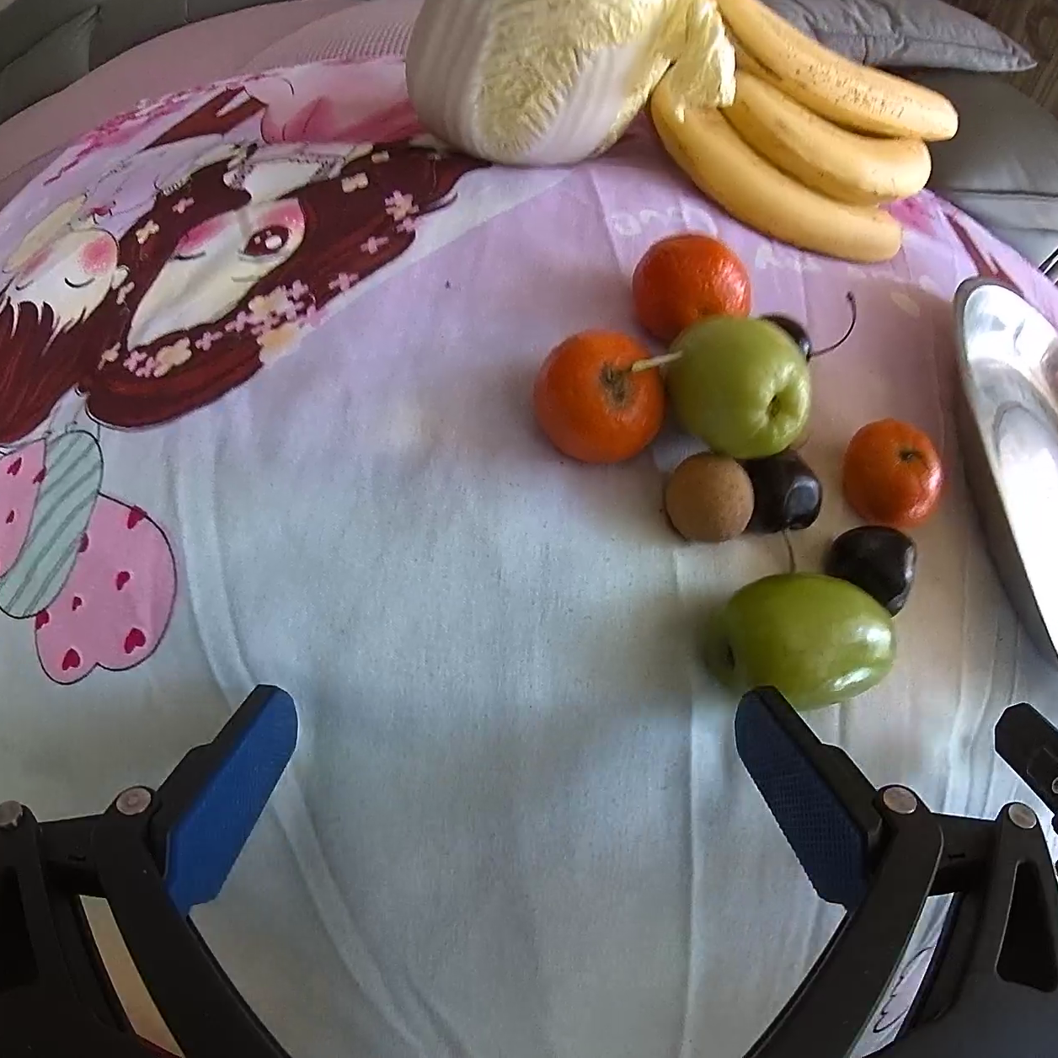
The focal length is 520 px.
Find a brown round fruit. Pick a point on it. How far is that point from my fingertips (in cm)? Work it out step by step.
Where the fingertips would meet: pixel (513, 676), depth ≈ 13.1 cm
Brown round fruit: pixel (710, 500), depth ≈ 12.5 cm
Forward = object depth - fingertip depth = 12.5 - 13.1 = -0.6 cm
Right of the fingertips ≈ 5.0 cm
Down from the fingertips ≈ -4.5 cm
Straight-line distance = √(forward² + right² + down²) = √((-0.6)² + 5.0² + (-4.5)²) = 6.8 cm
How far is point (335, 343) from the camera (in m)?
0.152
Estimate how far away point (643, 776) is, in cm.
11.5
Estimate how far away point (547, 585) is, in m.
0.131
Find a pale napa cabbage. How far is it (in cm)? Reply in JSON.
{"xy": [495, 98], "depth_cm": 14.9}
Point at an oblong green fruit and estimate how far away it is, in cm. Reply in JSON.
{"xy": [813, 638], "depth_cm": 10.4}
